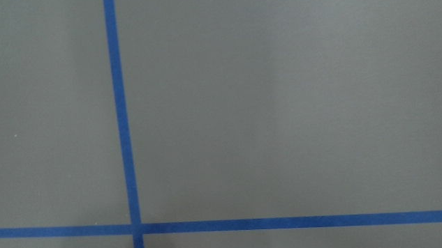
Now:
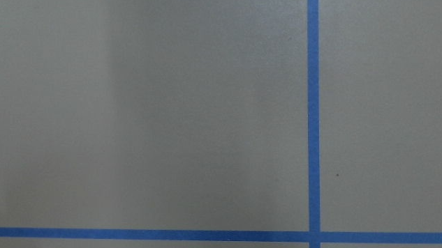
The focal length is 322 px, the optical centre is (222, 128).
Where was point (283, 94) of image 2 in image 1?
out of view
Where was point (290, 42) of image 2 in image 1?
out of view
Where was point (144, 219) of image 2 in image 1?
[356, 203]
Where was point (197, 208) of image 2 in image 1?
[418, 187]
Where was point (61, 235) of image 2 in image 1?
[260, 229]
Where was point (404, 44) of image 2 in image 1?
out of view
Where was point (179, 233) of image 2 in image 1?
[398, 215]
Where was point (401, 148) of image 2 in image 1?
out of view
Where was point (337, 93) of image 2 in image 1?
out of view
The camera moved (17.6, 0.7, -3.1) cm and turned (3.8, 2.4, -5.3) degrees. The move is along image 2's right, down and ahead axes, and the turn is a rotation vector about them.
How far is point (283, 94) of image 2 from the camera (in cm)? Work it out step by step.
Match in image 1: out of view, so can't triangulate
Estimated depth ≈ 30.2 cm
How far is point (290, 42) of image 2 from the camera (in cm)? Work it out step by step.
Match in image 1: out of view, so can't triangulate
Estimated depth ≈ 30.1 cm
